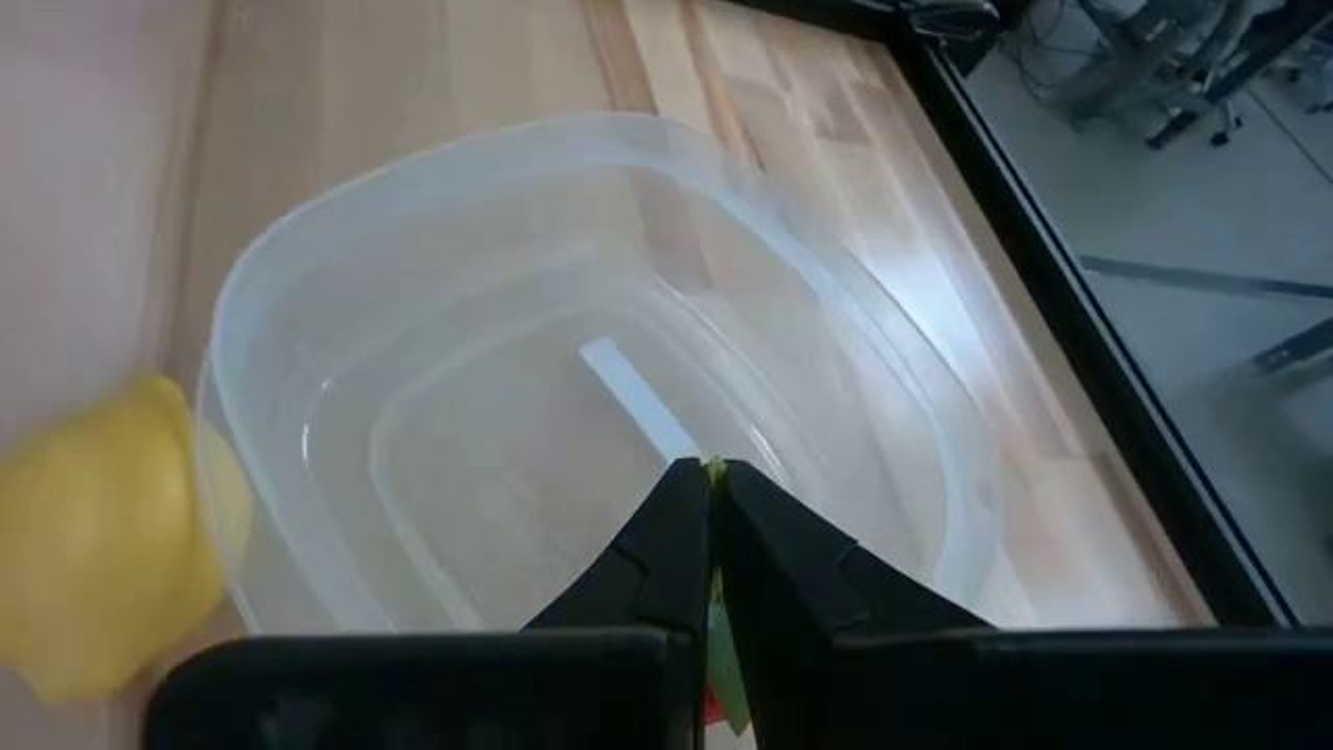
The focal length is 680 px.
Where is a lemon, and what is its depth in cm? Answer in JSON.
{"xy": [113, 584], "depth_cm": 11.2}
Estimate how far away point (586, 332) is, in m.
0.212
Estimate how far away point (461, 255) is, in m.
0.195
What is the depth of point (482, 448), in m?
0.181
